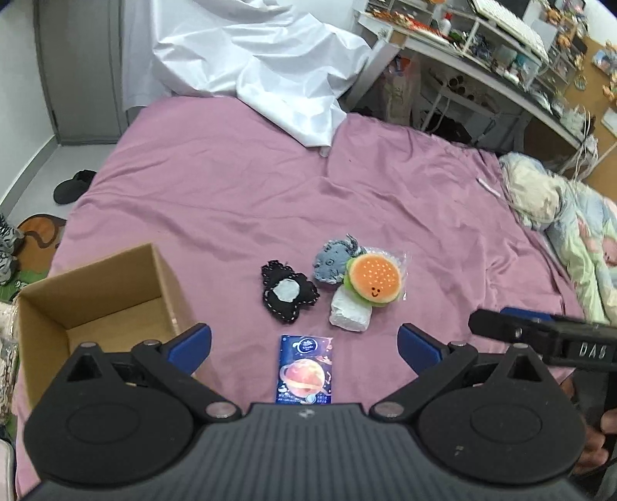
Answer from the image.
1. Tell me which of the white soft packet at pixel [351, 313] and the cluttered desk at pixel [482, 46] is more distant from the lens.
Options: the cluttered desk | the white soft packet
the cluttered desk
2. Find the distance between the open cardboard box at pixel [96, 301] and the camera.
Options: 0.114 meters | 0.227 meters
0.227 meters
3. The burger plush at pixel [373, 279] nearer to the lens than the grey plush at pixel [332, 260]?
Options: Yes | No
Yes
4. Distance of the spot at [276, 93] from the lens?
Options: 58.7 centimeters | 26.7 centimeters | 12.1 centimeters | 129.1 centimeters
58.7 centimeters
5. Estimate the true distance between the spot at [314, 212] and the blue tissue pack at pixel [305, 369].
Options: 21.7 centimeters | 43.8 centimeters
21.7 centimeters
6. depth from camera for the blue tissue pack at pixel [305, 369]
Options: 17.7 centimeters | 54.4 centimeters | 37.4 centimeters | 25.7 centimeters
25.7 centimeters
